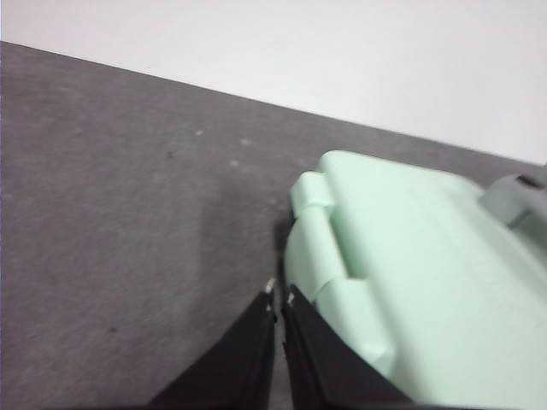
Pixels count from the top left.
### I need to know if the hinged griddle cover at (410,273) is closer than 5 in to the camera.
nope

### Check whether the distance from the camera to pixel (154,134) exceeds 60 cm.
nope

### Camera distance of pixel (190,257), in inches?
about 12 in

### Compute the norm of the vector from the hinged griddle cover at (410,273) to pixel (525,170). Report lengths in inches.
about 29 in

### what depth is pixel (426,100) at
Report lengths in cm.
about 74 cm

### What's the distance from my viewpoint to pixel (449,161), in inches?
about 28 in

